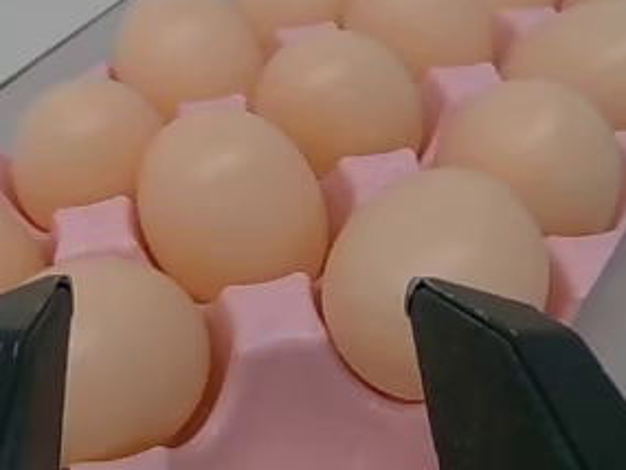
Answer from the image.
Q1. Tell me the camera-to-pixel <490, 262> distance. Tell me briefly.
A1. Its depth is about 164 mm.

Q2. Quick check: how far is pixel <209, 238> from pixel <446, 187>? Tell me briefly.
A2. Estimated: 47 mm.

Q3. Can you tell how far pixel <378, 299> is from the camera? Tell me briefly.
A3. About 159 mm from the camera.

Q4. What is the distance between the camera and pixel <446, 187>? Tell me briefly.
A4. I'd estimate 173 mm.

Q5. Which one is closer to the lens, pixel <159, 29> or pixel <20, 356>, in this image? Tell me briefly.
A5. Should be pixel <20, 356>.

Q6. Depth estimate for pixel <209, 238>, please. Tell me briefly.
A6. About 172 mm.

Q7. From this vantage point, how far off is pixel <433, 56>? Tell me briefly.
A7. 234 mm or so.

